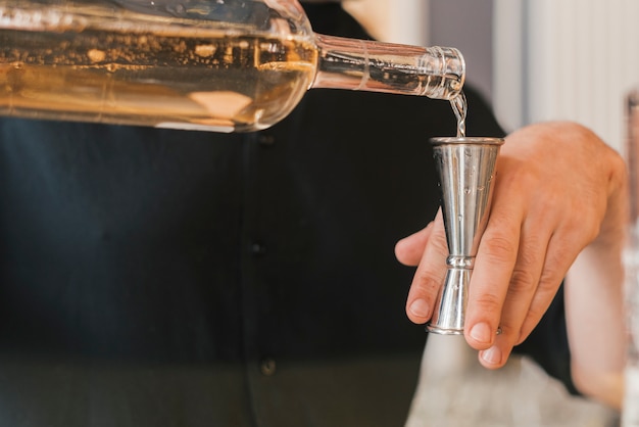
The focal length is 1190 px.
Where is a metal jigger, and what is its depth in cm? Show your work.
Location: (461, 219)
Edges: (449, 333), (470, 139)
Size in the image = √((470 - 449)² + (333 - 139)²) = 195 px
True size ≈ 10.8 cm
Depth = focal length · true size / size in the image = 1190 · 10.8 / 195 = 65.9 cm
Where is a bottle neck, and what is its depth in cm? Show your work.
Location: (389, 66)
Edges: (317, 60), (464, 75)
Size in the image = √((464 - 317)² + (75 - 60)²) = 148 px
True size ≈ 8.1 cm
Depth = focal length · true size / size in the image = 1190 · 8.1 / 148 = 65.1 cm
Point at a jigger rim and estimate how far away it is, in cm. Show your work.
Location: (467, 140)
Edges: (429, 140), (504, 140)
Size in the image = 504 - 429 = 75 px
True size ≈ 4.1 cm
Depth = focal length · true size / size in the image = 1190 · 4.1 / 75 = 65.1 cm
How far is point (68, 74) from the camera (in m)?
0.62
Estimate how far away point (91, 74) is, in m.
0.62
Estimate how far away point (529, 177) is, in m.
0.73
